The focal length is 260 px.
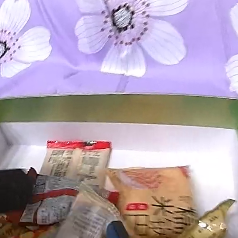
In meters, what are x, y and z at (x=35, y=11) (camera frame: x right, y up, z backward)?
(-0.158, 0.229, -0.482)

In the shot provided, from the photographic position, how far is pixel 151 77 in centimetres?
42.5

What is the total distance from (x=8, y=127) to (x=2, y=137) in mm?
19

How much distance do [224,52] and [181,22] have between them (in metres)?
0.083

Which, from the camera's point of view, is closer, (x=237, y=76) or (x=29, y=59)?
(x=237, y=76)

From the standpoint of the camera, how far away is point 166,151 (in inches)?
10.41

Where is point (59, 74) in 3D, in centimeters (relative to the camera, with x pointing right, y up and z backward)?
(-10.0, 7.8, -43.5)

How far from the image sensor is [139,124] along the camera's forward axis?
252 millimetres

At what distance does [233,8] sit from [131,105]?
27.6 cm

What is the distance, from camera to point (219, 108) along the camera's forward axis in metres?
0.226

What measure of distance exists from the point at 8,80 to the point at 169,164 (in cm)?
33.8

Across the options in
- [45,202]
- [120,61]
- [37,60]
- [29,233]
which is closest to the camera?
[29,233]

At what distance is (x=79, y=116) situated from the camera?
256mm

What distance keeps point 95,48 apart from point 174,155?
28.5cm

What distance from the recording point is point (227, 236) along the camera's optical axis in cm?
18.3

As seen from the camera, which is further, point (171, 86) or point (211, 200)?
point (171, 86)

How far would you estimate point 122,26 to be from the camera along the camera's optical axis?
43.2 cm

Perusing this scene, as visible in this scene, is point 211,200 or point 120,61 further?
point 120,61

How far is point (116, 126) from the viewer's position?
10.15 inches

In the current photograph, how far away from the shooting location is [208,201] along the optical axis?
0.703 feet

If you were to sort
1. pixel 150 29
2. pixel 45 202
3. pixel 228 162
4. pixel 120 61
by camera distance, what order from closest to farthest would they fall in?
pixel 45 202
pixel 228 162
pixel 150 29
pixel 120 61

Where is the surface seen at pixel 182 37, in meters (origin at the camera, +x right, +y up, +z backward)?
(0.110, 0.136, -0.407)

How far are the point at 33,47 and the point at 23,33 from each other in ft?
0.140
